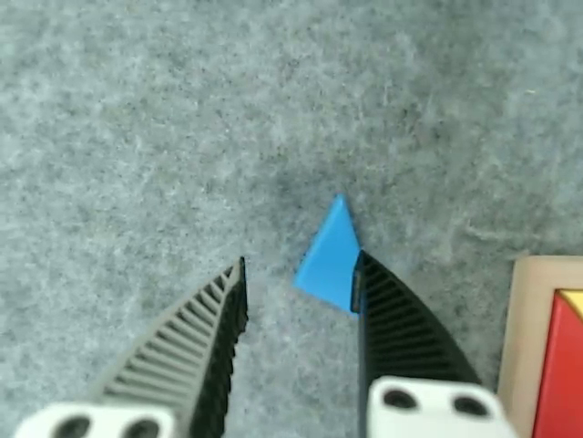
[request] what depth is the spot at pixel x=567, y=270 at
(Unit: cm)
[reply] approx. 13.7 cm
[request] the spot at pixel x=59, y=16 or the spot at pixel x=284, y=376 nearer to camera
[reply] the spot at pixel x=59, y=16
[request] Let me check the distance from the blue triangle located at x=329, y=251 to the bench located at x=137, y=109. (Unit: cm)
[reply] approx. 7.6 cm
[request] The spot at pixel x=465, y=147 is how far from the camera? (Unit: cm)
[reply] approx. 13.9 cm
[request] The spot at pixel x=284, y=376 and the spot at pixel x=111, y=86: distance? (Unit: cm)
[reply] approx. 11.2 cm
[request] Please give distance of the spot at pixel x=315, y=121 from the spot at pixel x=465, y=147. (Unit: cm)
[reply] approx. 5.1 cm
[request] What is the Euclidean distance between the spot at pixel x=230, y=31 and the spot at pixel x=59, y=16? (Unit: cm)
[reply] approx. 5.2 cm
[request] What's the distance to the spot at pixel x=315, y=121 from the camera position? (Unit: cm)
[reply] approx. 13.5 cm
